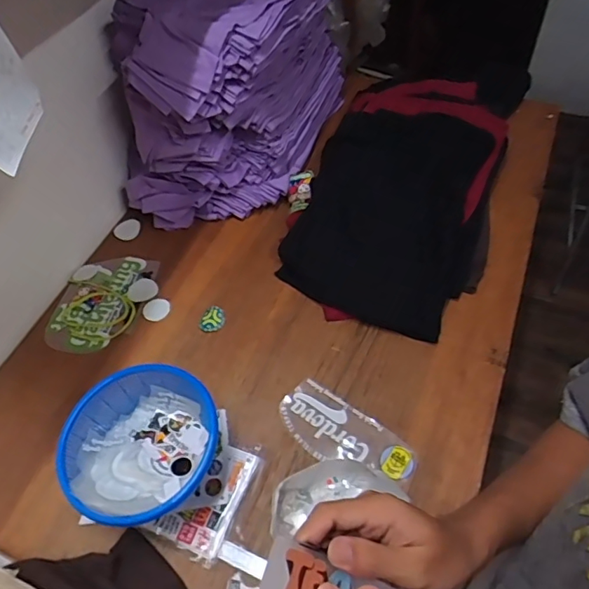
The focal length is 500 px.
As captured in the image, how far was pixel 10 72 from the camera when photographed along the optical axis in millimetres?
528

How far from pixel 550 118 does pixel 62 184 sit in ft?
3.916

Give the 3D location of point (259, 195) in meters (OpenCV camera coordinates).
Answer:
(-0.078, -0.224, 1.120)

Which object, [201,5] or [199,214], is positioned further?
[199,214]

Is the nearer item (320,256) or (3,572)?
(3,572)

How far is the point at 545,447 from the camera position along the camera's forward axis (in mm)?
463

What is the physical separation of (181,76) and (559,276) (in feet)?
5.284

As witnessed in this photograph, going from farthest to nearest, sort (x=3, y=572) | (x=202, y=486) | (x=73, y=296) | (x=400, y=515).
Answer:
(x=73, y=296), (x=202, y=486), (x=3, y=572), (x=400, y=515)

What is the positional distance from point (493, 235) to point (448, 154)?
20.8 cm

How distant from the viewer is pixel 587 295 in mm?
1872

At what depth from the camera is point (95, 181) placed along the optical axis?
1.107 m

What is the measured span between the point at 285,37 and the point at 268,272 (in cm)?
45.9

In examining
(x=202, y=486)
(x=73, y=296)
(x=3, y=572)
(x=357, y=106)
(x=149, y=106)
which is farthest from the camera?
(x=357, y=106)

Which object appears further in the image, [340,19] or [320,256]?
[340,19]

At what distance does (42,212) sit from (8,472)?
0.493 metres

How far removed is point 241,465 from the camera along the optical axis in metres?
0.816

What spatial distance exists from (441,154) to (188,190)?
0.563m

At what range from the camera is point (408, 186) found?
42.99 inches

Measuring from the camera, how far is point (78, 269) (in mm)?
1087

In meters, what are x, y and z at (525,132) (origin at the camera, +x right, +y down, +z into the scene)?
(0.555, -0.388, 1.191)

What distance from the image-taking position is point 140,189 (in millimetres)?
1101

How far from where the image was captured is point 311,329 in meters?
0.952

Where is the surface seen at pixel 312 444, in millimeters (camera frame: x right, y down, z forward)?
(30, 252, 829)
